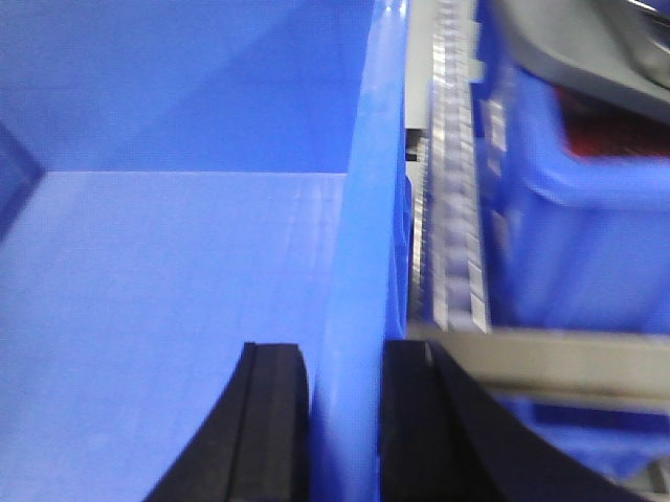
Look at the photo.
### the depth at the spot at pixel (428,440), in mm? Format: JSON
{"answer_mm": 82}

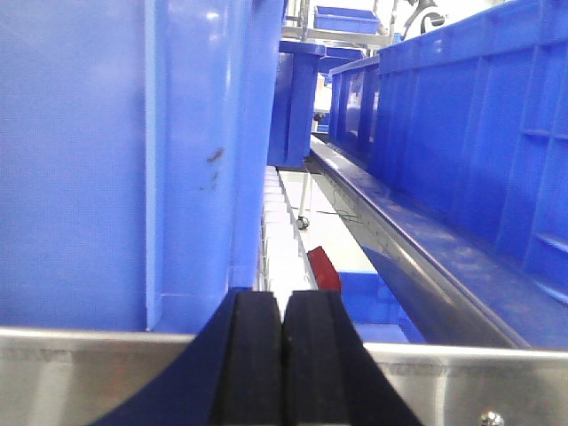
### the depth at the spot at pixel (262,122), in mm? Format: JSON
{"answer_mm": 213}

